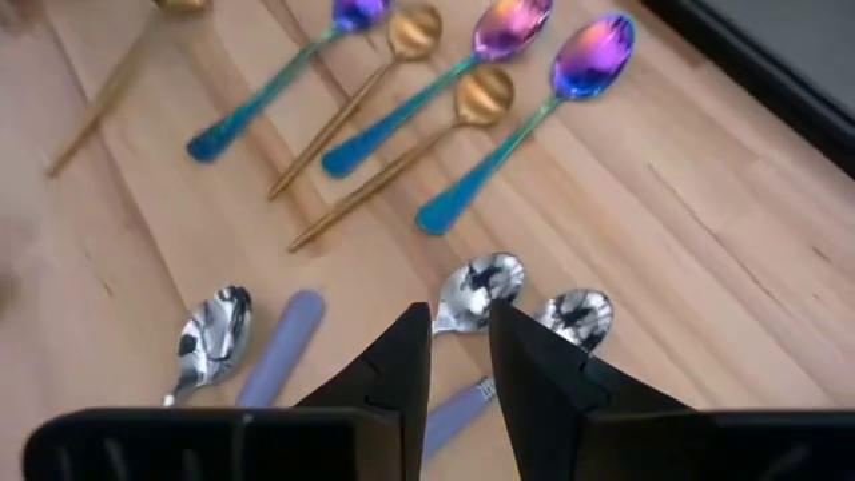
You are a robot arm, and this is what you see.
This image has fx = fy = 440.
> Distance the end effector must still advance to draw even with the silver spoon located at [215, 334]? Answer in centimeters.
Approximately 8.4 cm.
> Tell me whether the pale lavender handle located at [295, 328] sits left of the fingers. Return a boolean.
True
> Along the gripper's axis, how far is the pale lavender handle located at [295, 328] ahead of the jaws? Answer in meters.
Approximately 0.099 m.
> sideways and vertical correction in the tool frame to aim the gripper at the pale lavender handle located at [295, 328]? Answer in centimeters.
Move 7.7 cm to the left and 6.5 cm down.
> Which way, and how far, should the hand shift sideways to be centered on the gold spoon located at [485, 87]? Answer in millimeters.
Looks like 28 mm to the right.
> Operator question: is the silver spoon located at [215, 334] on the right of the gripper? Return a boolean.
False
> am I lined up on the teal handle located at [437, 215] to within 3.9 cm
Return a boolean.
True
